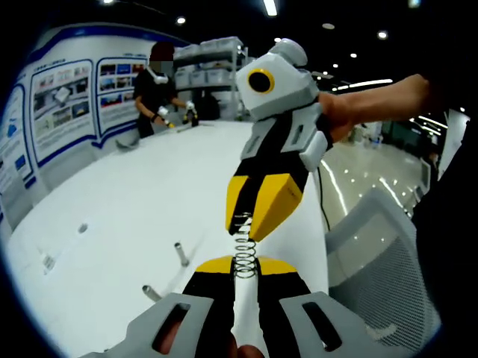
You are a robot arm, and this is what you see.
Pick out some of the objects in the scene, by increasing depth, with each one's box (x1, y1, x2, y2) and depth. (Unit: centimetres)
1. metal cylinder: [142, 285, 161, 302], 14.7 cm
2. metal cylinder: [174, 242, 190, 267], 24.1 cm
3. white storage bin: [206, 69, 231, 85], 198.4 cm
4. white storage bin: [190, 71, 207, 87], 206.7 cm
5. metal storage rack: [173, 45, 248, 119], 208.2 cm
6. white storage bin: [175, 71, 191, 89], 211.5 cm

